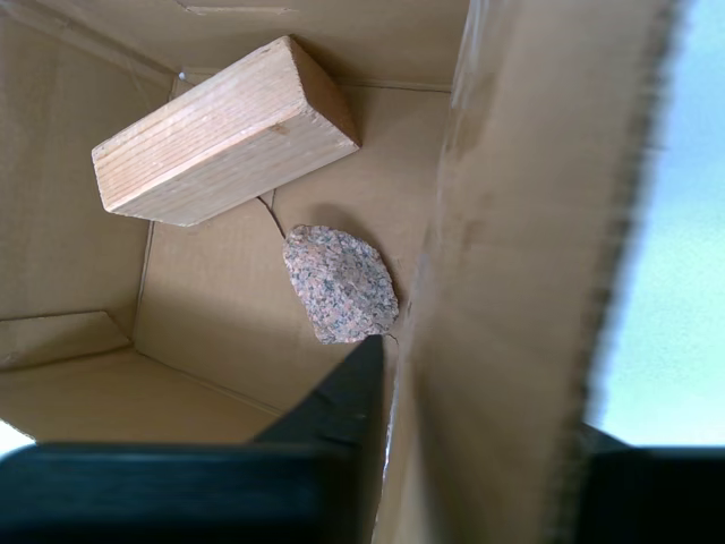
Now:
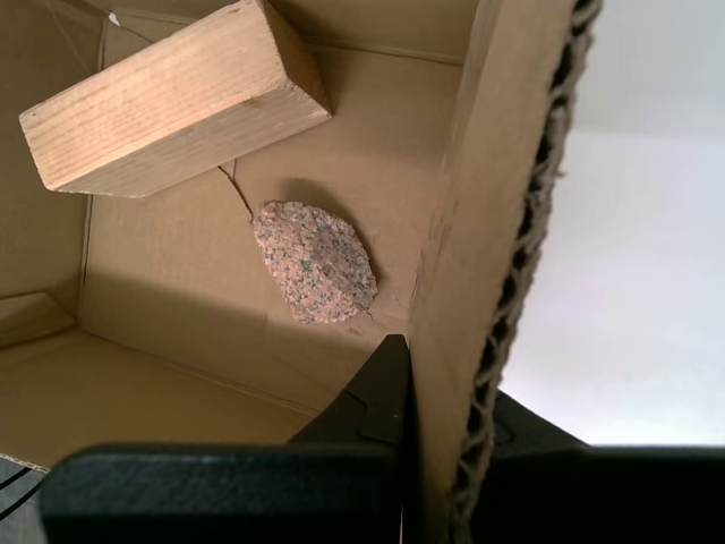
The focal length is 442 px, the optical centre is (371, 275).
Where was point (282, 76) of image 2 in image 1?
[303, 103]
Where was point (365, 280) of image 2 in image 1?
[386, 301]
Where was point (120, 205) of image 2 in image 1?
[175, 235]
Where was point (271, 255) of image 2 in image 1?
[297, 275]
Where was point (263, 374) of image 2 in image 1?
[289, 399]
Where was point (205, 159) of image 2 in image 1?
[244, 187]
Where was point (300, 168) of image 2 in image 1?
[331, 196]
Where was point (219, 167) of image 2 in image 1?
[258, 197]
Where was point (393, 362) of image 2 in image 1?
on the gripper
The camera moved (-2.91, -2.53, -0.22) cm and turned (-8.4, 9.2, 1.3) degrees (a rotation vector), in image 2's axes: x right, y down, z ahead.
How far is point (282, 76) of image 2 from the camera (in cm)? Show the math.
In image 1: (303, 103)
Lens distortion: small
Corrected for the turn = (303, 103) rotated by (8.4, -9.2, -1.3) degrees = (214, 17)
Shift in x = 214 - 282 = -68 px
Pixels from centre = 214 - 371 = -157 px
Depth = (focal length · move right - pixels from centre · move ahead) / shift = (442 · (-2.91) - (-157) · (-0.22)) / (-68) = (-1286.22 - 34.54) / (-68) = -1320.76 / (-68) = 19.4 cm
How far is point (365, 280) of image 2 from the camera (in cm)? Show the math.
In image 1: (386, 301)
Lens distortion: small
Corrected for the turn = (386, 301) rotated by (8.4, -9.2, -1.3) degrees = (314, 236)
Shift in x = 314 - 365 = -51 px
Pixels from centre = 314 - 371 = -57 px
Depth = (focal length · move right - pixels from centre · move ahead) / shift = (442 · (-2.91) - (-57) · (-0.22)) / (-51) = (-1286.22 - 12.54) / (-51) = -1298.76 / (-51) = 25.5 cm
